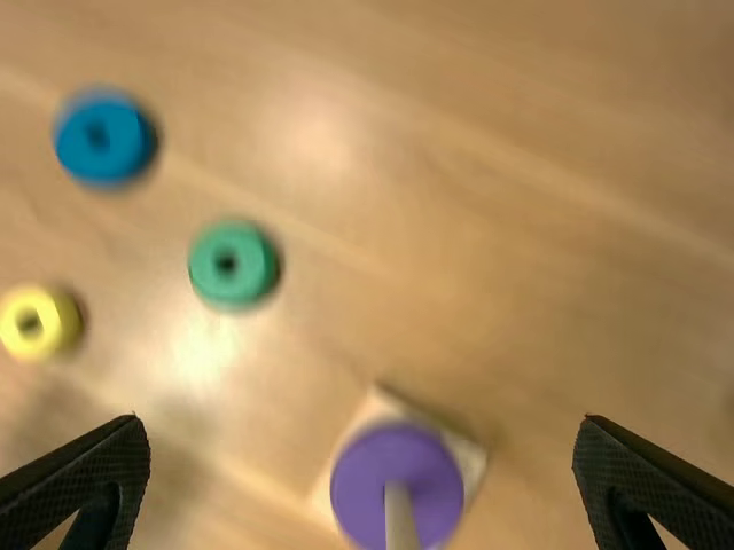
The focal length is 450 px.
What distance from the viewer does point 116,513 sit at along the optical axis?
84 mm

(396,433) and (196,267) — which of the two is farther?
(196,267)

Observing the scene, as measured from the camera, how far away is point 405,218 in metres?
0.304

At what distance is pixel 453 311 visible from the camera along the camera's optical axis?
0.975 ft

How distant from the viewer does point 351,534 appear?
0.812 ft

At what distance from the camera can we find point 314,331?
0.985 feet

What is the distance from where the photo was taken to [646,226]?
0.972ft

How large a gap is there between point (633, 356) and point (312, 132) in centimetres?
26.4

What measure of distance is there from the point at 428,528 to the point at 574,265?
7.42 inches

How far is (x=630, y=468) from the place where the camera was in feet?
0.245

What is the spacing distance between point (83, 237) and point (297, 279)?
0.517ft

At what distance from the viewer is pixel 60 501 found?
6.9cm

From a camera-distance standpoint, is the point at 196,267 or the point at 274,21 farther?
the point at 274,21

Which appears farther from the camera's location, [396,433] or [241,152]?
[241,152]

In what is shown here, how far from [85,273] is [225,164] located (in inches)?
4.92

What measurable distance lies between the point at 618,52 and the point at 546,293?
17.9cm

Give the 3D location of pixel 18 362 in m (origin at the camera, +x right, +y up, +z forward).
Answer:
(-0.238, -0.060, 0.307)

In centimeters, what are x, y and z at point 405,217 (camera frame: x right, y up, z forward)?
(3.1, 4.1, 30.5)

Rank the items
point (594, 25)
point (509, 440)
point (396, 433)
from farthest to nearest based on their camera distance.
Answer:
point (594, 25)
point (509, 440)
point (396, 433)

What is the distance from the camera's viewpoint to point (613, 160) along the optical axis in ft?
0.988

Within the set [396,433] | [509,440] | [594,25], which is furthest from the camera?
[594,25]

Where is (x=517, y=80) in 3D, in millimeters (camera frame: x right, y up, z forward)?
(111, 138, 309)

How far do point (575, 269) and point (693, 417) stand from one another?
120mm
